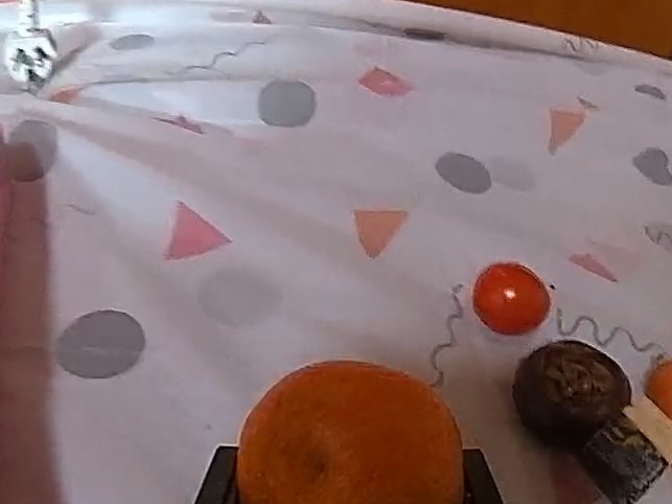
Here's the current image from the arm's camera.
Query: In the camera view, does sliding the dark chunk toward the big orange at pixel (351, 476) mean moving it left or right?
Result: left
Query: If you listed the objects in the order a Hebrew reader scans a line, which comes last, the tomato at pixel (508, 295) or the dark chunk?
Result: the tomato
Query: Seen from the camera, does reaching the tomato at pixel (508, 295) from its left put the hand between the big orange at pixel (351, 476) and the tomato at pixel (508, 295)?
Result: yes
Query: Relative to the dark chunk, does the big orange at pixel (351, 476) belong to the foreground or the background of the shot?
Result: the foreground
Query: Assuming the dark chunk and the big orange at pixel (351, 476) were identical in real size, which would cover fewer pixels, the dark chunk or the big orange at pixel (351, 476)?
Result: the dark chunk
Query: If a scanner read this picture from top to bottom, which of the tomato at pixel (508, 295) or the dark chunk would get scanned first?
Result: the tomato
